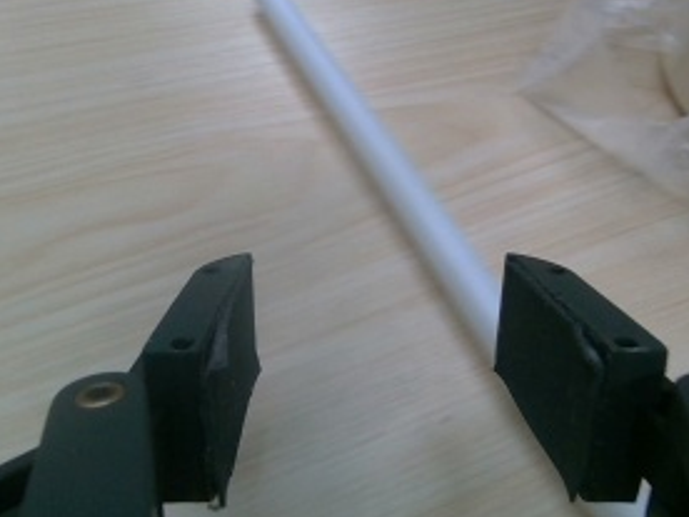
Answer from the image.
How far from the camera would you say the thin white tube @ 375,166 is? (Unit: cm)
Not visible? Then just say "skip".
Approx. 17.1 centimeters
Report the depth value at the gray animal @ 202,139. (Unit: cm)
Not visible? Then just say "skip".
skip
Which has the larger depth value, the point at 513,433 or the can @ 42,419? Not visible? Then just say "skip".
skip
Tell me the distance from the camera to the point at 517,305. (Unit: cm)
Approx. 9.4 centimeters
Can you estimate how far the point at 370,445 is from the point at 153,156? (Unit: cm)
Approx. 10.9 centimeters
